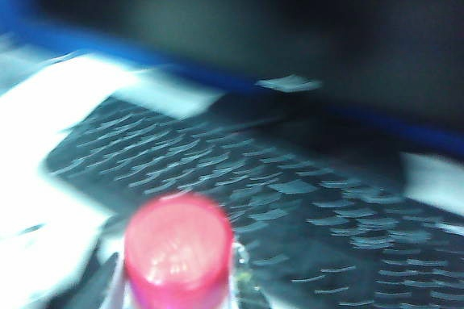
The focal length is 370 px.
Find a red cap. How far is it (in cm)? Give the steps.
Position in the image: (179, 234)
Edges: (125, 251), (231, 251)
Size in pixels = 231 − 125 = 106 px
True size ≈ 2.8 cm
Distance = focal length × true size ÷ size in pixels = 370 × 2.8 ÷ 106 = 9.8 cm
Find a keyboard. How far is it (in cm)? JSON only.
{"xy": [332, 240], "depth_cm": 31.9}
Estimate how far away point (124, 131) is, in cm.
42.3
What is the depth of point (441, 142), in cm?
43.3
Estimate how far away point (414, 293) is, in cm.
28.5
